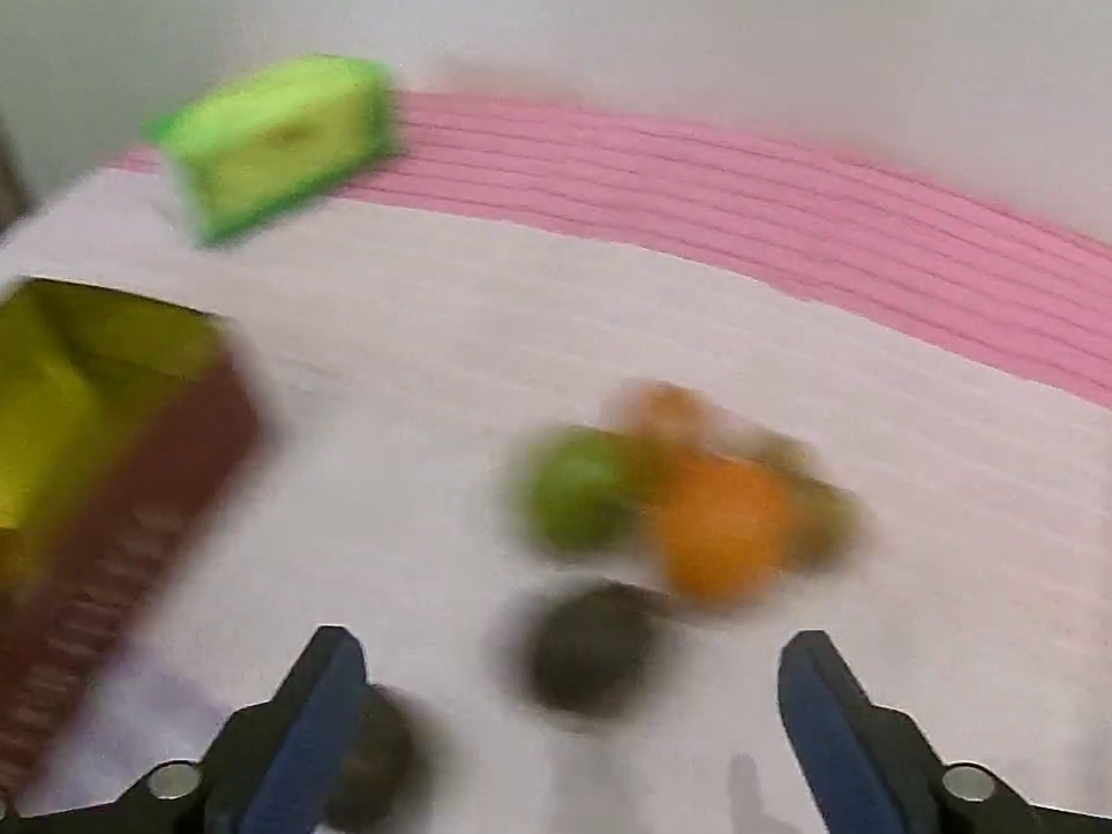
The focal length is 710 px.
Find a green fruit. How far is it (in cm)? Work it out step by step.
Pixel: (580, 478)
Edges: (579, 427), (579, 553)
Size in the image = 553 − 427 = 126 px
Actual size ≈ 3.4 cm
Depth = focal length × actual size ÷ size in the image = 710 × 3.4 ÷ 126 = 19.2 cm
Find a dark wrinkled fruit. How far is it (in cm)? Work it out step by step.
Pixel: (594, 645)
Edges: (581, 712), (604, 583)
Size in the image = √((604 − 581)² + (712 − 583)²) = 131 px
Actual size ≈ 3.2 cm
Depth = focal length × actual size ÷ size in the image = 710 × 3.2 ÷ 131 = 17.3 cm
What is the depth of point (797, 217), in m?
0.32
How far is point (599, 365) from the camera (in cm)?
25.7
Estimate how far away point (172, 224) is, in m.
0.37
